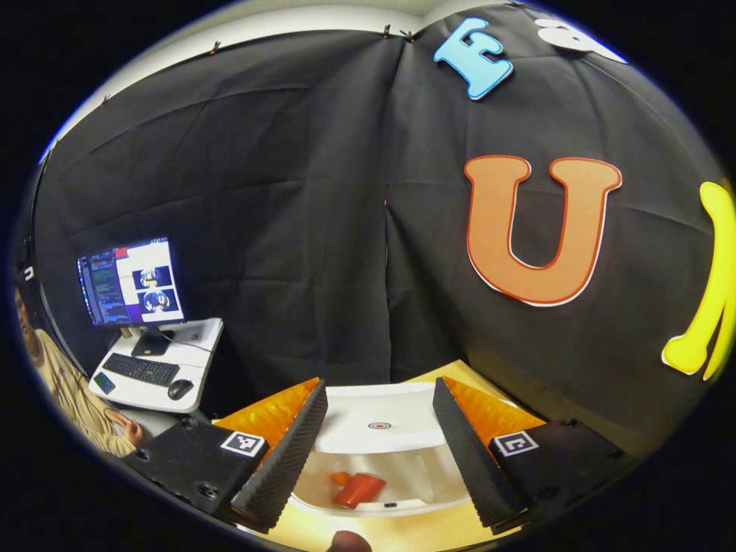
Prompt: how about the point at (376, 285), is it farther than 100 centimetres from the camera
(yes/no)
Response: no

Prompt: Of the point at (284, 352) and the point at (302, 253), which one is farther from the camera?
Response: My answer is the point at (284, 352).

Prompt: What is the Euclidean distance between the point at (386, 249) and the point at (455, 254)?
Response: Roughly 27.6 centimetres.

Prompt: Please compute the straight-line distance between the point at (346, 118) and the point at (376, 285).
Response: 60.8 centimetres

